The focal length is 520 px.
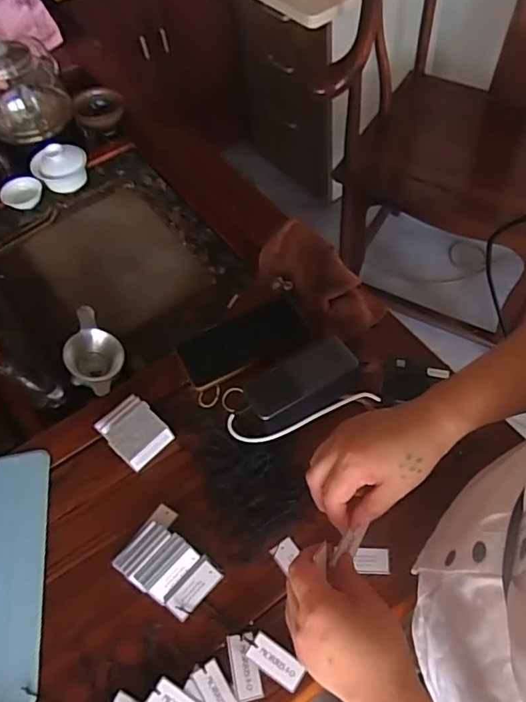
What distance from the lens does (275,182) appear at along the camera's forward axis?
6.069ft

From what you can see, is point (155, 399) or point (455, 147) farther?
point (455, 147)

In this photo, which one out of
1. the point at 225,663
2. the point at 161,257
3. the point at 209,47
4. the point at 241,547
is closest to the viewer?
the point at 225,663

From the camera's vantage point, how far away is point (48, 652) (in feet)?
1.647

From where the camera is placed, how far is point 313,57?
1.508 m

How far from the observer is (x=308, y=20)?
1.252 meters

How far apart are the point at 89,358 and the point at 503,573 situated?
590 mm

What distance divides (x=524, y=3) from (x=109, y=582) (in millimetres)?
1445

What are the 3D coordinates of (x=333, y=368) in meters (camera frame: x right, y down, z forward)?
(0.083, 0.023, 0.589)

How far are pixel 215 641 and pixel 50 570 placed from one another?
19.6 cm

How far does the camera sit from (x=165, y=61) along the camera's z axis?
5.466ft

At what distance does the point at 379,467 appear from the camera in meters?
0.369

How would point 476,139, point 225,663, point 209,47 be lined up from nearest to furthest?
point 225,663, point 476,139, point 209,47

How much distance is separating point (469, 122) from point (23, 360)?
3.895 ft

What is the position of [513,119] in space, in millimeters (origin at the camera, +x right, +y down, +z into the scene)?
(651, -588, 1335)

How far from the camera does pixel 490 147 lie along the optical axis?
52.70 inches

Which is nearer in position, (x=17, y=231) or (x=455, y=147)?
(x=17, y=231)

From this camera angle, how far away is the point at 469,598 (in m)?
0.310

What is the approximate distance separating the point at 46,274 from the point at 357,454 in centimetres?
68.0

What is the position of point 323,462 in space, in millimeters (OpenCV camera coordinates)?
(50, 91, 402)

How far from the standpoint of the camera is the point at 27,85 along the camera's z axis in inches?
39.47

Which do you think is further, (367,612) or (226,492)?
(226,492)

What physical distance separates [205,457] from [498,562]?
1.238ft
